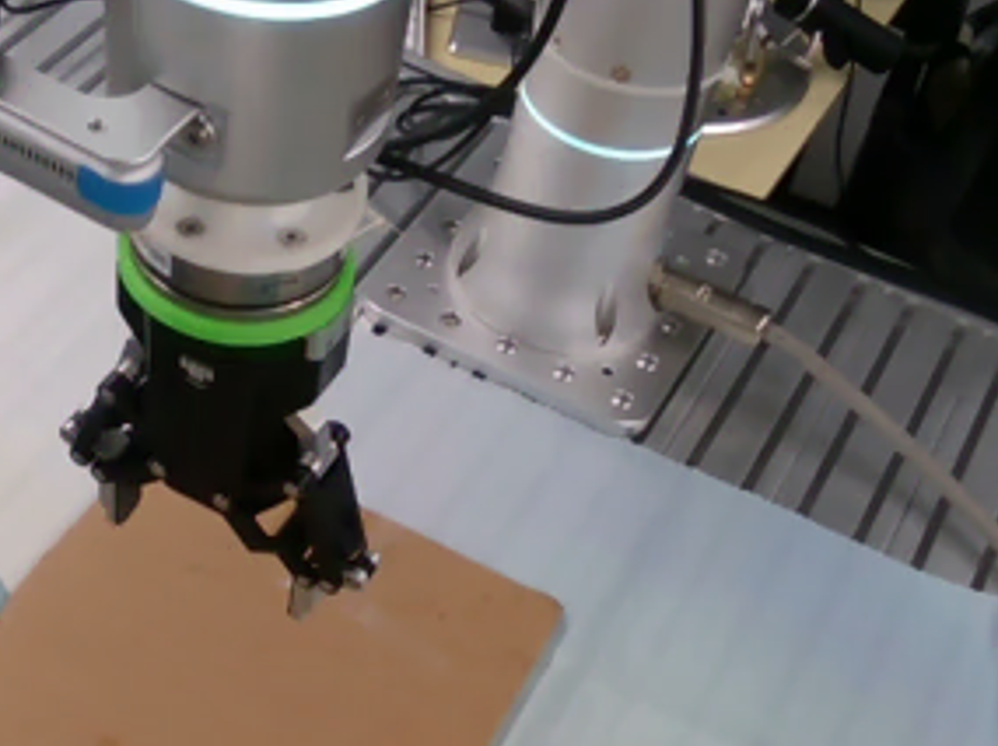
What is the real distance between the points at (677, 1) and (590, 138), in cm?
10.5
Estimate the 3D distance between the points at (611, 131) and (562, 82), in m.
0.044
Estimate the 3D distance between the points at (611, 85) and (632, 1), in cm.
5.5
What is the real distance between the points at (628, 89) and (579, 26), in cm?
4.9
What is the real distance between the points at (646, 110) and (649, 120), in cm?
0.9
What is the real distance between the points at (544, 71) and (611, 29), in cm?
6.5
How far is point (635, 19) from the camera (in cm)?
94.6
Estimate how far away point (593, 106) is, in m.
0.997
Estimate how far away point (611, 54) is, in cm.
96.7
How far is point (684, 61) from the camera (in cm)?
96.7
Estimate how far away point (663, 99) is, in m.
0.987
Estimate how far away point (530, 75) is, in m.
1.040
